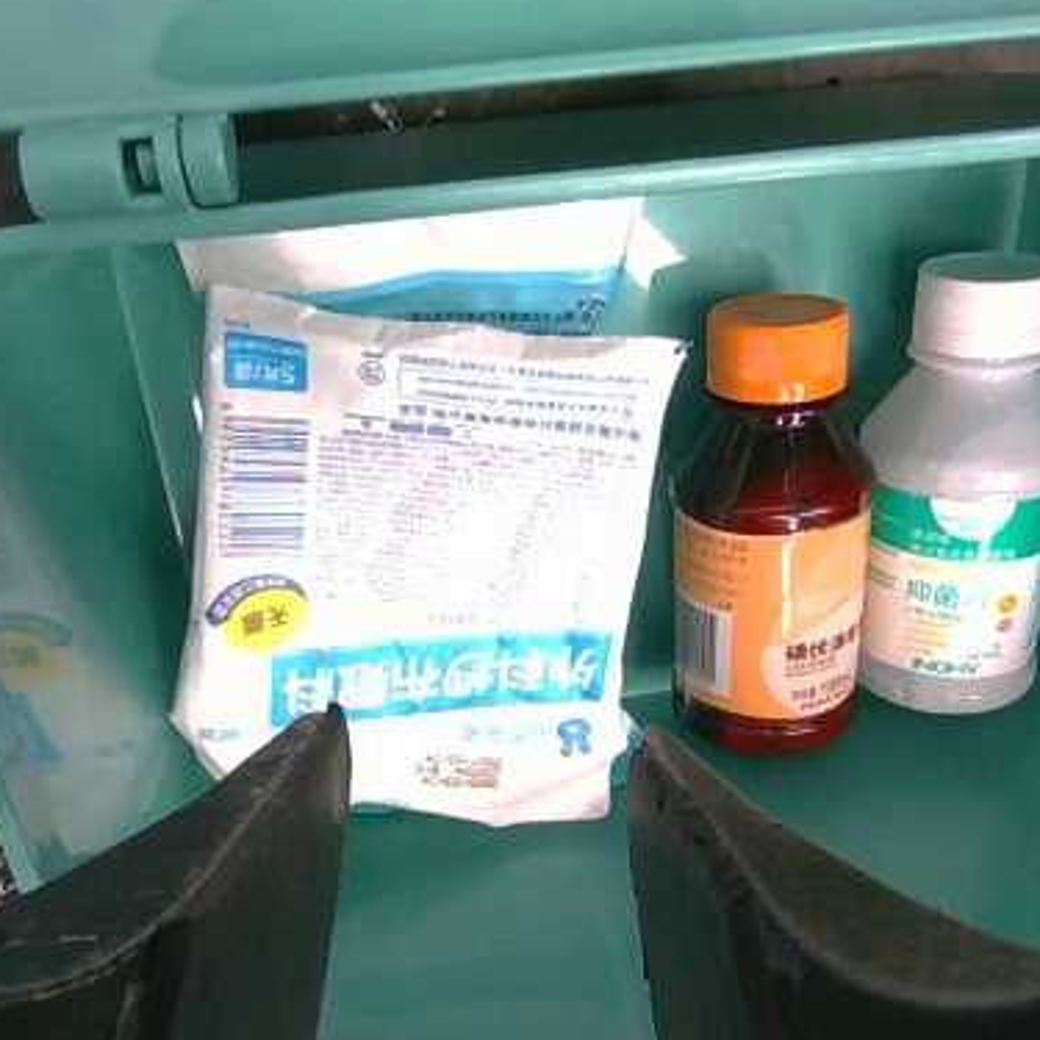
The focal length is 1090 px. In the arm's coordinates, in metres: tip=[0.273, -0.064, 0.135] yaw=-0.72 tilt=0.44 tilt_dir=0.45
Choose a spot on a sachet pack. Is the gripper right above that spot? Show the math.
Sachet pack: at (420, 561)
Going straight down, the gripper lands at: (421, 534)
Gap right in the image ≈ 0.000 m
Gap up in the image ≈ -0.006 m
Image right, in the arm's axes = (cos(yaw), sin(yaw)) = (cos(-0.72), sin(-0.72)) = (0.752, -0.659)
Image up, in the arm's axes = (-sin(yaw), cos(yaw)) = (0.659, 0.752)
Move = gap right · image right + gap up · image up = 0.000 · (0.752, -0.659) + (-0.006) · (0.659, 0.752) = (-0.004, -0.005) m
Goal = tip + move = (0.273, -0.064) + (-0.004, -0.005) = (0.269, -0.069) m
Length of the move = √((-0.004)² + (-0.005)²) = 0.006 m
Lined up (within 0.02 m)? 0.006 < 0.02, so yes
